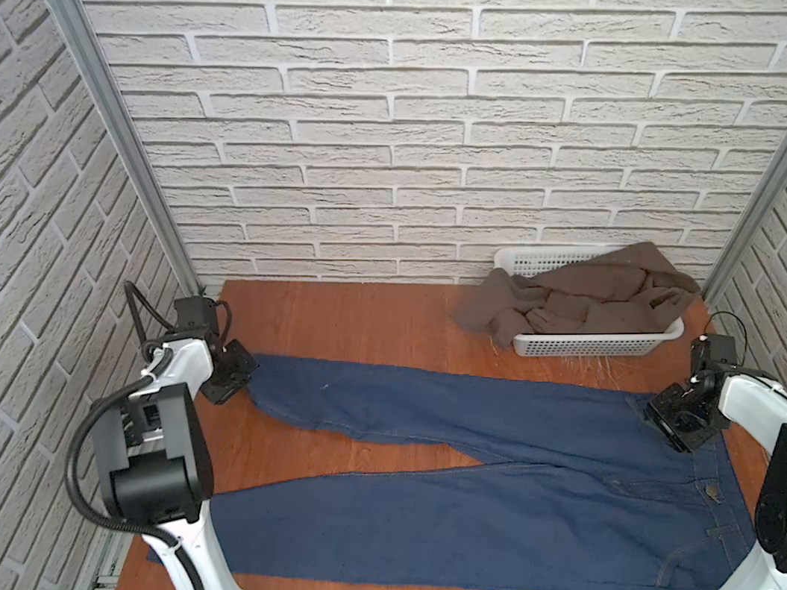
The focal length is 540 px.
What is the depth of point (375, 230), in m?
1.160
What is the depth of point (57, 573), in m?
0.816
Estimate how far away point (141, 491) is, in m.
0.530
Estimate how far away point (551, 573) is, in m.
0.856
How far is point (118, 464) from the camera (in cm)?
53.5
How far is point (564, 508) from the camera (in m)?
0.913
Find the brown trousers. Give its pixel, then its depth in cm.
(556, 299), 117.8 cm
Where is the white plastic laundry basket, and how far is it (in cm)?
(521, 263), 120.9 cm
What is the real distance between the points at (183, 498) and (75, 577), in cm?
50.1
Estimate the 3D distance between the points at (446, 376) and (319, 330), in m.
0.294
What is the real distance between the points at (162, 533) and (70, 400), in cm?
40.9
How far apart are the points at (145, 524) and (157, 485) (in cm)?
4.9
